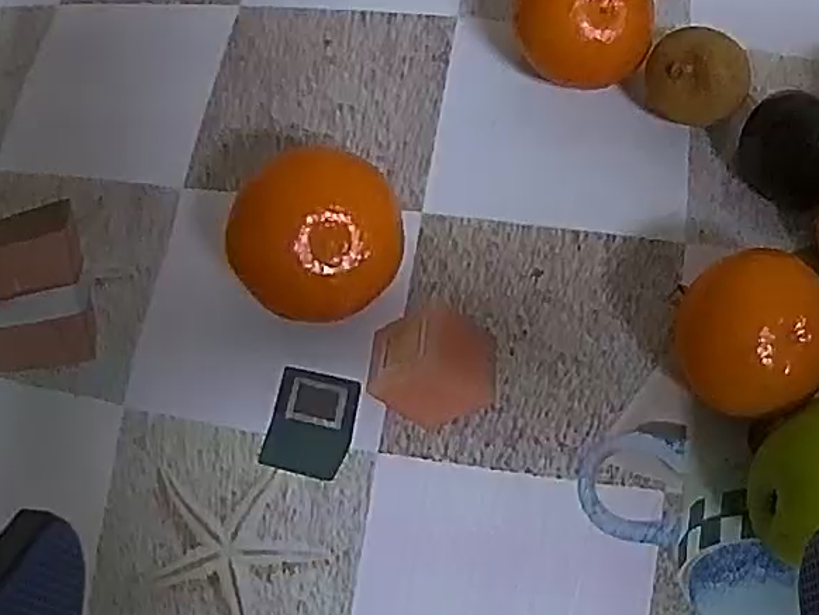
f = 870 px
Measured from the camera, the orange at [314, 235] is 18.8 centimetres away.
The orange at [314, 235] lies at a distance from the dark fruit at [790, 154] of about 11.4 centimetres.
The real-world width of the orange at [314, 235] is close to 4.0 centimetres.
